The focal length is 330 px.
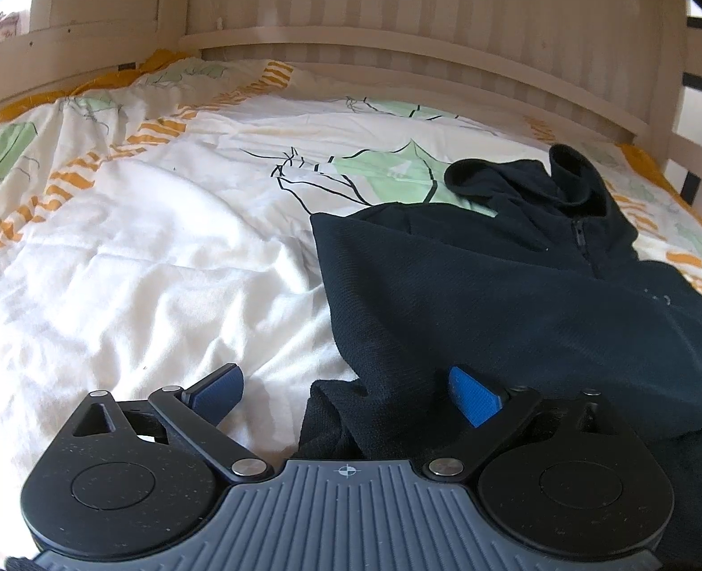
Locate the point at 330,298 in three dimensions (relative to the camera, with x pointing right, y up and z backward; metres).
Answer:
(-0.010, -0.006, -0.154)

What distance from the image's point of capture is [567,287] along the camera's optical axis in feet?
0.513

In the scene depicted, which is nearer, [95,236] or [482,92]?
[95,236]

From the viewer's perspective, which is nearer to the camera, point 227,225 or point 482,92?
point 227,225

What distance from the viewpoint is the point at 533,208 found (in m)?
0.269

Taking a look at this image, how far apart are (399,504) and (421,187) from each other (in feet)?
1.033

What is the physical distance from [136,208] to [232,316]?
167 millimetres

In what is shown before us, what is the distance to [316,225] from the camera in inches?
7.76

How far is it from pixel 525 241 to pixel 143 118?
60.8cm

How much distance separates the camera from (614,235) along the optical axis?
0.247 meters

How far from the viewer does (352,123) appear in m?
0.471

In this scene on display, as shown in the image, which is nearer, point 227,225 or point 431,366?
point 431,366

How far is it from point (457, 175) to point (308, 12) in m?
0.982

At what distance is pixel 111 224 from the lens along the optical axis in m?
0.212

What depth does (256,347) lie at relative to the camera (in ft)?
0.463

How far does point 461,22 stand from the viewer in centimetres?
79.3

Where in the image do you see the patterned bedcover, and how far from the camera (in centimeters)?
(148,263), 17.5 centimeters

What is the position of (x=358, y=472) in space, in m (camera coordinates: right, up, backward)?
(0.002, -0.037, -0.059)
